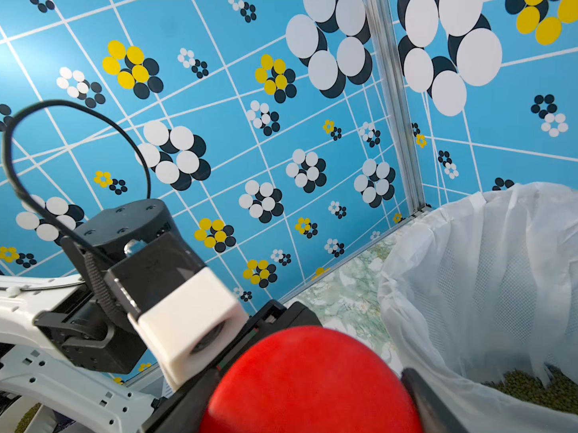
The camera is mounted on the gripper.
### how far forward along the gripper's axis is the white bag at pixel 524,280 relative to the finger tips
About 207 mm along the axis.

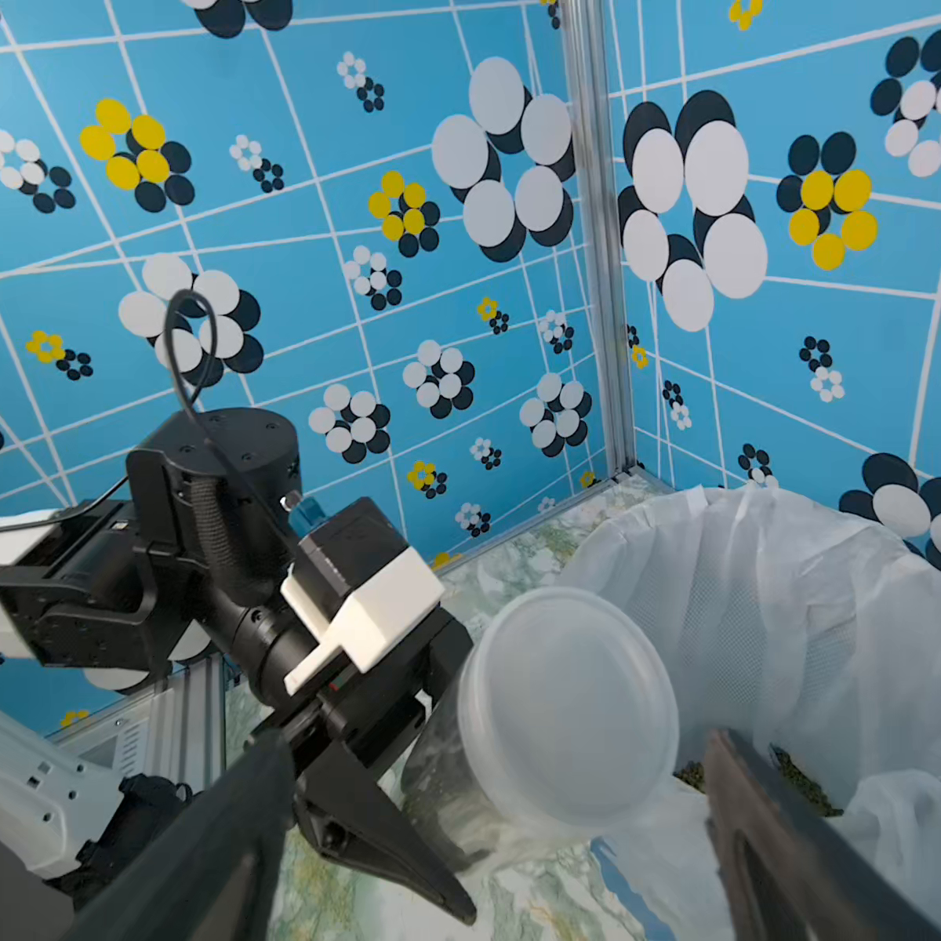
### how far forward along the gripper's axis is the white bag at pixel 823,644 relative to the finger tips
About 237 mm along the axis.

